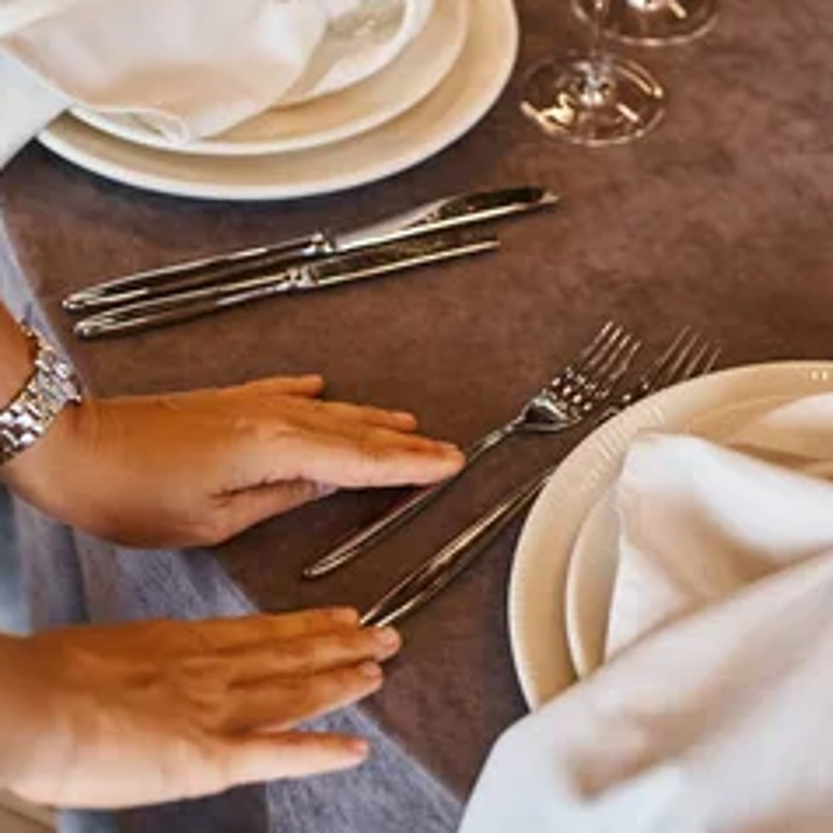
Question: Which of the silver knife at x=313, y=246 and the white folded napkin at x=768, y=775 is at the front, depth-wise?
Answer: The white folded napkin, by the look of it.

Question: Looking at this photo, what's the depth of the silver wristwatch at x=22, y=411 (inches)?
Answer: I'd estimate 47.5 inches.

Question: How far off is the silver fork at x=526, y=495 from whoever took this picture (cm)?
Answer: Roughly 117.6 centimeters from the viewpoint.

